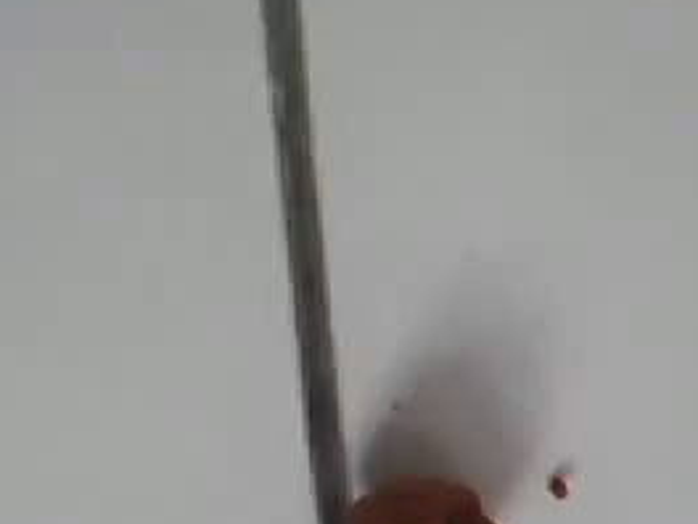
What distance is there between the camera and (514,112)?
0.19 m

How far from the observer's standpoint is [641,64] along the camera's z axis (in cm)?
19.3

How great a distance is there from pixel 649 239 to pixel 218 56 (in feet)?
0.23

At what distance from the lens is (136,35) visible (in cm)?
18.2

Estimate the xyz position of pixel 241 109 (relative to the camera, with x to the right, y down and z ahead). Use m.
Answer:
(-0.015, -0.021, 0.186)

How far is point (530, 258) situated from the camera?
0.644 ft

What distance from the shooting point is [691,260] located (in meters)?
0.20

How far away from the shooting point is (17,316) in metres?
0.19

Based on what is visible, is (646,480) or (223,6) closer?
(223,6)

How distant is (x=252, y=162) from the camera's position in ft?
0.61

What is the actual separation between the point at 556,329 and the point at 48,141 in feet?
0.26

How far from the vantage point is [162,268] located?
189 millimetres

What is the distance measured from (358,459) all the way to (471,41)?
65mm

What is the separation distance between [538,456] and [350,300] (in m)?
0.04

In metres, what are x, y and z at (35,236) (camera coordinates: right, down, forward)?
(-0.044, -0.003, 0.185)

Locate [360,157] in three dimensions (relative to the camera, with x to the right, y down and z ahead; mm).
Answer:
(2, -15, 190)

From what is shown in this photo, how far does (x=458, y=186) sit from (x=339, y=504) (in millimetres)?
52

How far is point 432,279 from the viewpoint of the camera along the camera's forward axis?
0.20 m
